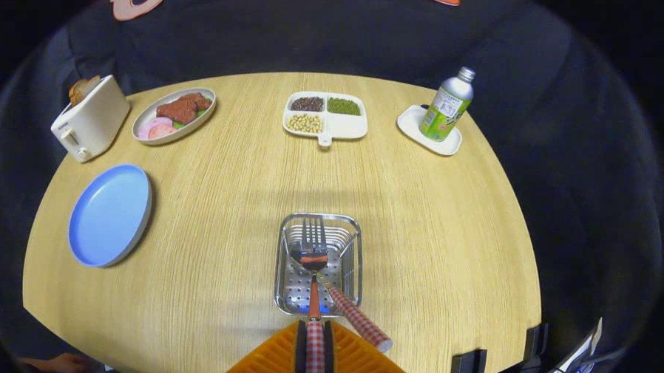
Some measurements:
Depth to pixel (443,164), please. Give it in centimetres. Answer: ~42.0 cm
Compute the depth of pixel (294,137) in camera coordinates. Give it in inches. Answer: ~16.7 in
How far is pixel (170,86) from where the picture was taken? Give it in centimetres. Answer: ~54.7 cm
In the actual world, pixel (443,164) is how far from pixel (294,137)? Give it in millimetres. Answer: ~276 mm
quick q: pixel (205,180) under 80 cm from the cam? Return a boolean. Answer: true
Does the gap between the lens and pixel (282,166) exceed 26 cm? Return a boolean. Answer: true
